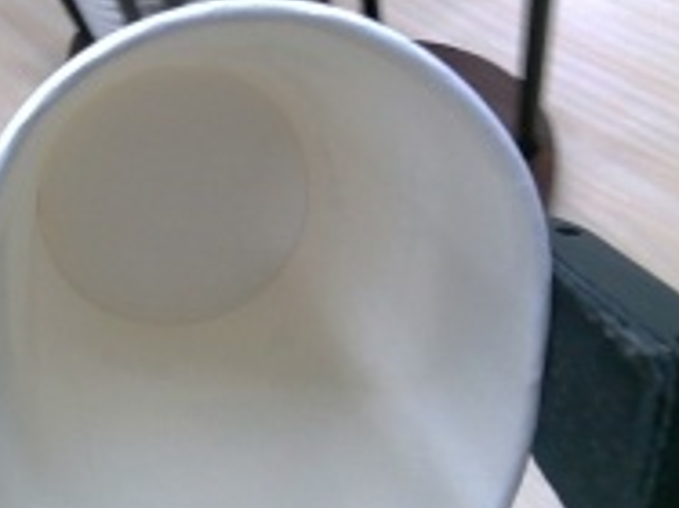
- Is the surface at x=404, y=491 further away from the camera than the surface at x=266, y=357?
- no
- Find the depth of the cup located at x=241, y=335. Reply in plain English.
- The image puts the cup located at x=241, y=335 at a depth of 13.4 cm.
- What's the spatial distance between the cup located at x=241, y=335 and the surface at x=604, y=150? Reply in plain English.
- The vector from the cup located at x=241, y=335 to the surface at x=604, y=150 has a length of 16.0 cm.
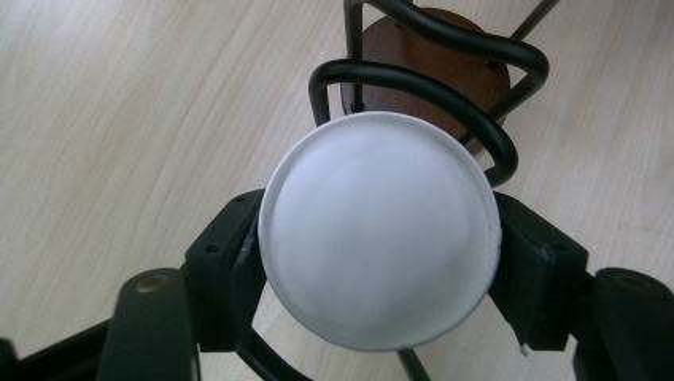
- Is the surface at x=517, y=257 further away from the camera than the surface at x=274, y=146?
- no
- Find the depth of the surface at x=48, y=56. Reply in plain English.
- The image puts the surface at x=48, y=56 at a depth of 23.7 cm.
- What's the spatial distance between the top cup located at x=380, y=230 and the surface at x=553, y=134? Reply in plain English.
- The vector from the top cup located at x=380, y=230 to the surface at x=553, y=134 has a length of 20.0 cm.
